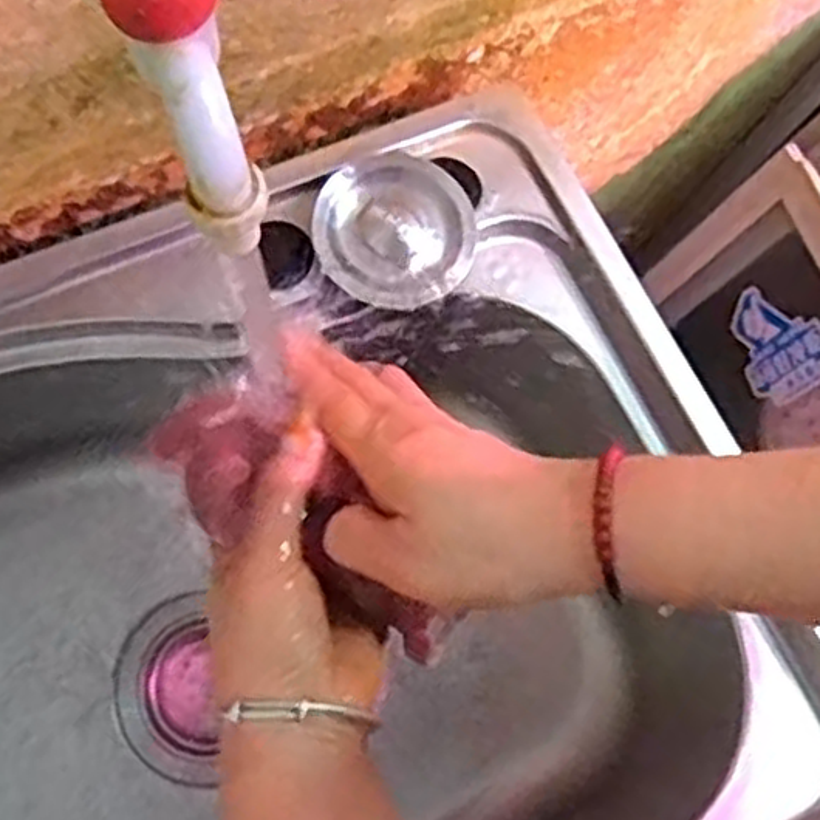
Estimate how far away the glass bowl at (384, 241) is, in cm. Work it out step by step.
Edge pixels: (310, 232), (477, 232)
Physical span ~ 8.5 cm
Span in the image = 477 - 310 = 167 px
Focal length ~ 1010 px
Depth = focal length * physical span / span in the image = 1010 * 8.5 / 167 = 51.4 cm
